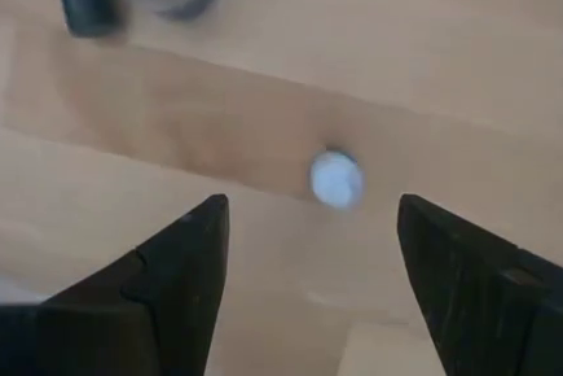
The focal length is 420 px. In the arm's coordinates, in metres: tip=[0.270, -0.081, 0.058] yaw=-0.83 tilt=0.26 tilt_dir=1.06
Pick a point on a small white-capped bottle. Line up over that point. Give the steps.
Small white-capped bottle: pixel (335, 179)
Spot straight below the gripper: (322, 179)
Offset right in the image ≈ 0.005 m
Offset up in the image ≈ 0.001 m
Image right, in the arm's axes = (cos(yaw), sin(yaw)) = (cos(-0.83), sin(-0.83)) = (0.675, -0.738)
Image up, in the arm's axes = (-sin(yaw), cos(yaw)) = (0.738, 0.675)
Move = offset right · image right + offset up · image up = 0.005 · (0.675, -0.738) + 0.001 · (0.738, 0.675) = (0.004, -0.003) m
Goal = tip + move = (0.270, -0.081) + (0.004, -0.003) = (0.274, -0.084) m
Distance to move = √(0.004² + (-0.003)²) = 0.005 m
Lined up before moving (within 0.02 m)? 0.005 < 0.02, so yes
